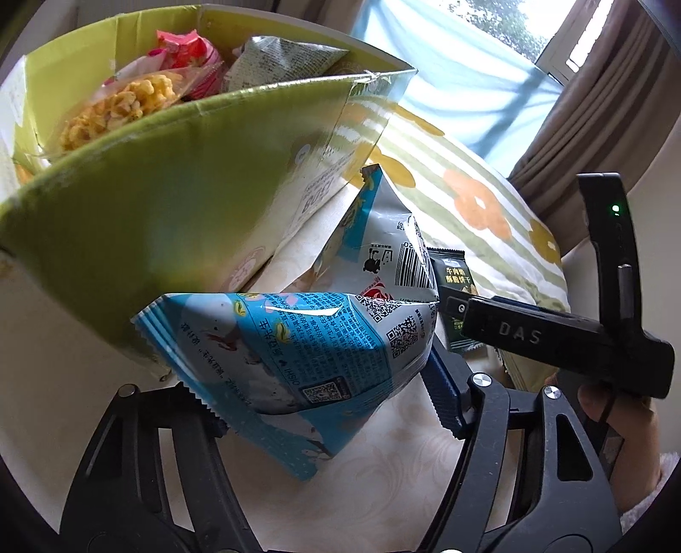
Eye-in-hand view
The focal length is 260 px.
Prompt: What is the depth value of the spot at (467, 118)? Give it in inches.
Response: 43.1 inches.

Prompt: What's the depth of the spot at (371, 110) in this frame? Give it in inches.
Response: 5.2 inches.

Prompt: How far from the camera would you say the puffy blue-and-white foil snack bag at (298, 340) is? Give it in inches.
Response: 2.4 inches.

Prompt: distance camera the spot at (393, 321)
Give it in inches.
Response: 2.8 inches.

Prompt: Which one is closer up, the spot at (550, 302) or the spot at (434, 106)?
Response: The spot at (550, 302).

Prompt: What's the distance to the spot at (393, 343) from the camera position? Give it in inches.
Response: 2.7 inches.

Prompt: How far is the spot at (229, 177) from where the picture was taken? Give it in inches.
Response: 2.4 inches.

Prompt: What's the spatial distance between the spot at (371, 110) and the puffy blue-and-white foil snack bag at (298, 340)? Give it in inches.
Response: 5.1 inches.

